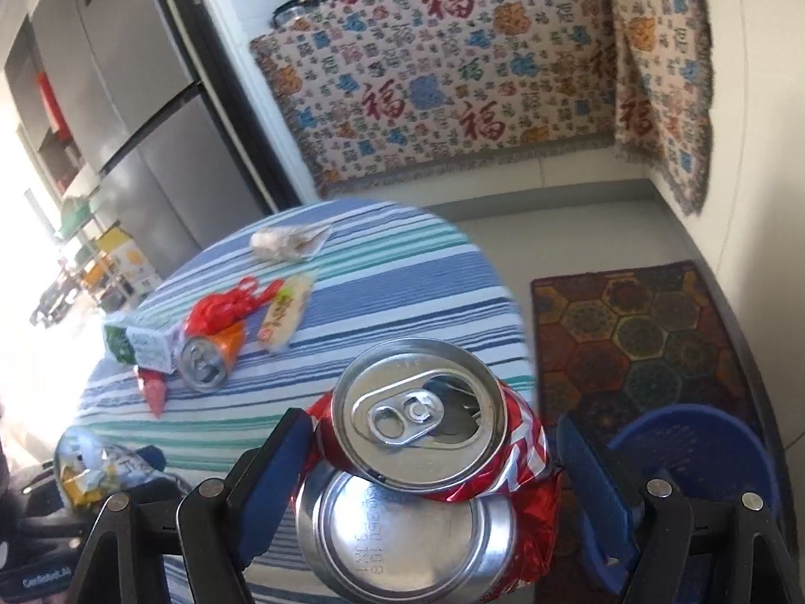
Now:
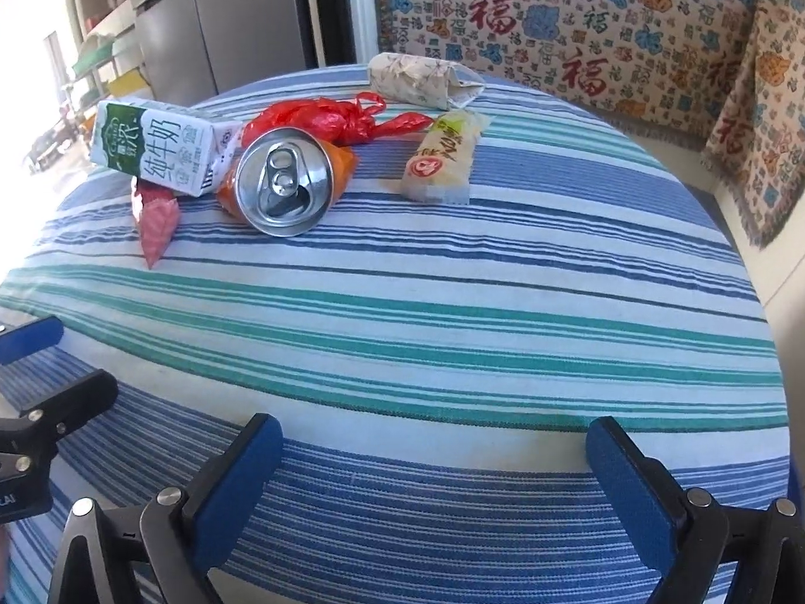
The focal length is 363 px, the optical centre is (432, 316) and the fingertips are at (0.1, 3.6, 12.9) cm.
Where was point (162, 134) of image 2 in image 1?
[141, 342]
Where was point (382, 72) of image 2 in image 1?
[258, 248]
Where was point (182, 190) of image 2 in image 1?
[163, 371]
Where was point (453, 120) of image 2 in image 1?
[289, 286]
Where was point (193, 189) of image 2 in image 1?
[167, 370]
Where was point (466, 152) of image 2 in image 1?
[294, 310]
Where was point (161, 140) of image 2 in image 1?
[142, 345]
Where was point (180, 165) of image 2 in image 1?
[157, 357]
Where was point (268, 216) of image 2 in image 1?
[203, 383]
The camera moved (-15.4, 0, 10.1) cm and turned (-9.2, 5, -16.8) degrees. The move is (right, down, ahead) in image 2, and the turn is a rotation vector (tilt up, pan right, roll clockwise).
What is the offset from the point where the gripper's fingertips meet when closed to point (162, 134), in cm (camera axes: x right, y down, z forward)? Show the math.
Match in image 1: (141, 342)
Lens distortion: too large to triangulate
Depth ~ 15.1 cm
Right of the camera ~ -16.1 cm
Down from the camera ~ -10.9 cm
From the fingertips = (right, down, depth) - fingertips = (-16.1, -10.9, 15.1) - (0.1, 3.6, 12.9) = (-16.2, -14.5, 2.2) cm
Between the fingers? no
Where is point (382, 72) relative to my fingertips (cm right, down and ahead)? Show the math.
Match in image 1: (258, 248)
Lens distortion: too large to triangulate
Depth ~ 24.6 cm
Right of the camera ~ -4.1 cm
Down from the camera ~ -19.9 cm
From the fingertips = (right, down, depth) - fingertips = (-4.1, -19.9, 24.6) - (0.1, 3.6, 12.9) = (-4.2, -23.5, 11.7) cm
Between the fingers? no
